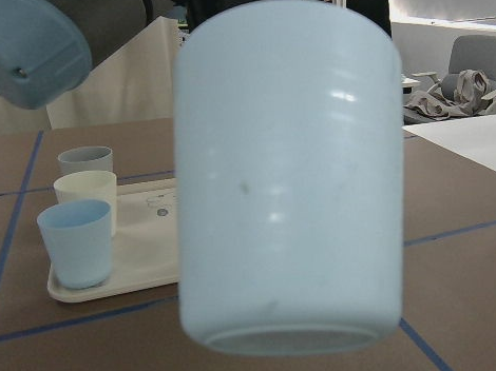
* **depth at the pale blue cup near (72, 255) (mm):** 533
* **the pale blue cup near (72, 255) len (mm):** 102
